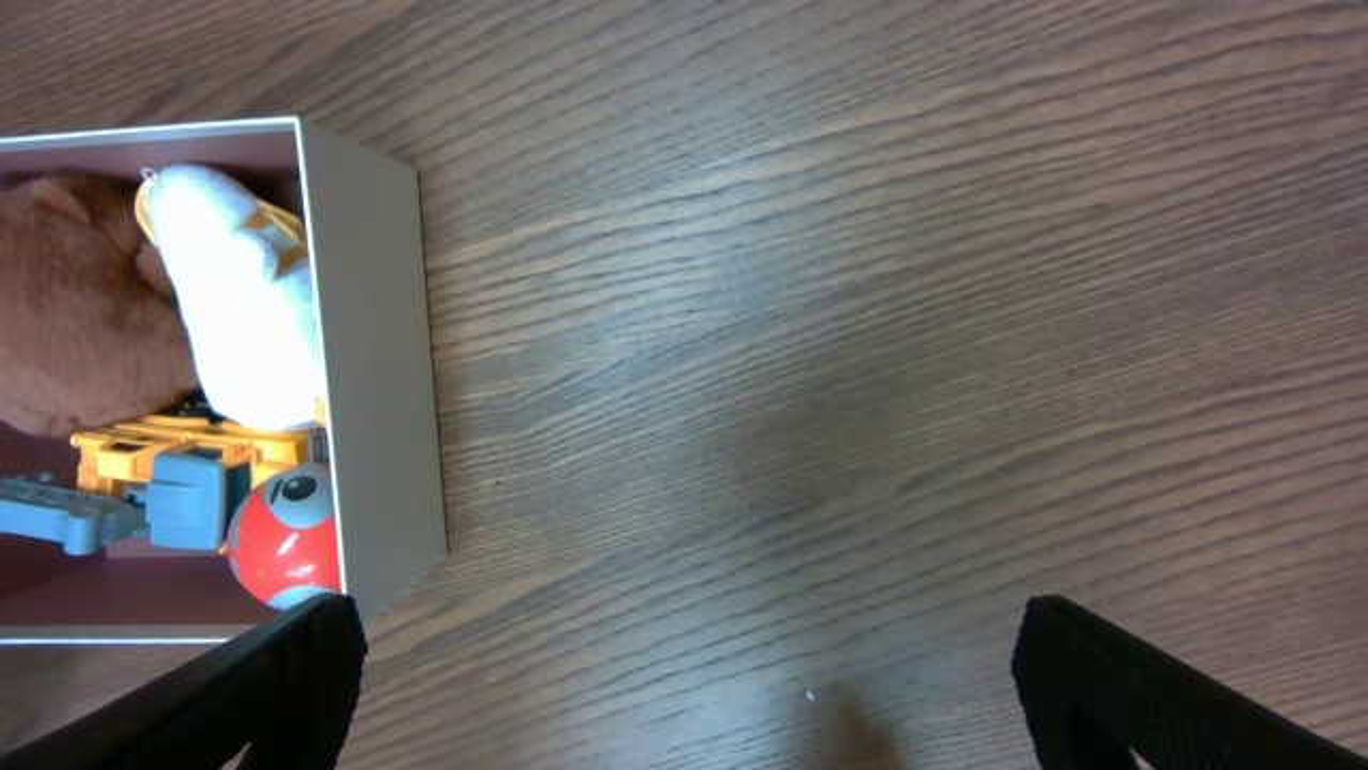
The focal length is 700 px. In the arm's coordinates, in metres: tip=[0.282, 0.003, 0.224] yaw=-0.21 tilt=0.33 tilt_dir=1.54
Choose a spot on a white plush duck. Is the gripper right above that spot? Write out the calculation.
White plush duck: pixel (229, 242)
Going straight down, the gripper lands at: (711, 405)
Error right in the picture ≈ -0.191 m
Error up in the picture ≈ 0.071 m
Picture right, in the arm's axes = (cos(yaw), sin(yaw)) = (cos(-0.21), sin(-0.21)) = (0.978, -0.208)
Picture up, in the arm's axes = (-sin(yaw), cos(yaw)) = (0.208, 0.978)
Move = error right · picture right + error up · picture up = -0.191 · (0.978, -0.208) + 0.071 · (0.208, 0.978) = (-0.172, 0.109) m
Target = tip + move = (0.282, 0.003) + (-0.172, 0.109) = (0.110, 0.112) m
Distance to move = √((-0.172)² + 0.109²) = 0.204 m
Lined up (within 0.02 m)? 0.204 ≥ 0.02, so no
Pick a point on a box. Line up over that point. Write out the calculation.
Box: pixel (112, 597)
Going straight down, the gripper lands at: (711, 405)
Error right in the picture ≈ -0.267 m
Error up in the picture ≈ -0.084 m
Picture right, in the arm's axes = (cos(yaw), sin(yaw)) = (cos(-0.21), sin(-0.21)) = (0.978, -0.208)
Picture up, in the arm's axes = (-sin(yaw), cos(yaw)) = (0.208, 0.978)
Move = error right · picture right + error up · picture up = -0.267 · (0.978, -0.208) + (-0.084) · (0.208, 0.978) = (-0.279, -0.027) m
Target = tip + move = (0.282, 0.003) + (-0.279, -0.027) = (0.003, -0.024) m
Distance to move = √((-0.279)² + (-0.027)²) = 0.280 m
Lined up before the move (within 0.02 m)? 0.280 ≥ 0.02, so no
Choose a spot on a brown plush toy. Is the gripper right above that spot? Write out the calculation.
Brown plush toy: pixel (97, 366)
Going straight down, the gripper lands at: (711, 405)
Error right in the picture ≈ -0.251 m
Error up in the picture ≈ 0.021 m
Picture right, in the arm's axes = (cos(yaw), sin(yaw)) = (cos(-0.21), sin(-0.21)) = (0.978, -0.208)
Picture up, in the arm's axes = (-sin(yaw), cos(yaw)) = (0.208, 0.978)
Move = error right · picture right + error up · picture up = -0.251 · (0.978, -0.208) + 0.021 · (0.208, 0.978) = (-0.241, 0.073) m
Target = tip + move = (0.282, 0.003) + (-0.241, 0.073) = (0.041, 0.076) m
Distance to move = √((-0.241)² + 0.073²) = 0.252 m
Lined up (within 0.02 m)? 0.252 ≥ 0.02, so no
